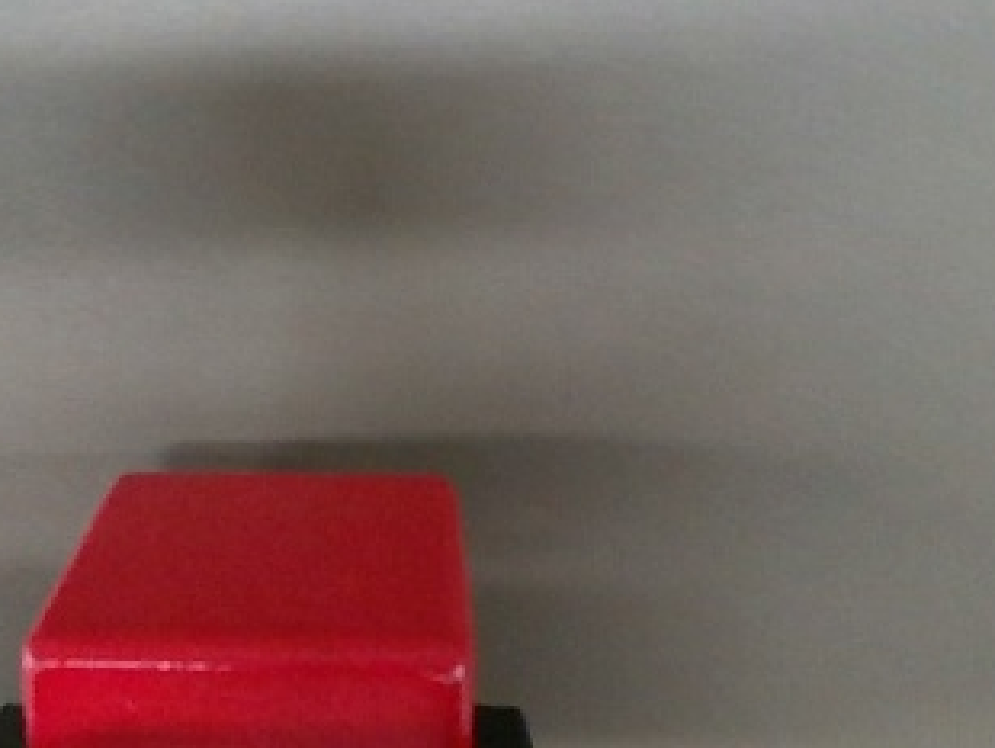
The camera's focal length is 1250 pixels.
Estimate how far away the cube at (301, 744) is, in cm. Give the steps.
Physical size: about 4.8 cm
Edges: (30, 744), (470, 744)
Size in the image = 470 - 30 = 440 px
Distance = focal length * physical size / size in the image = 1250 * 4.8 / 440 = 13.6 cm
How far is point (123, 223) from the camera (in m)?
0.188
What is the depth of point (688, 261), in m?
0.187
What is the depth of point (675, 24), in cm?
17.8
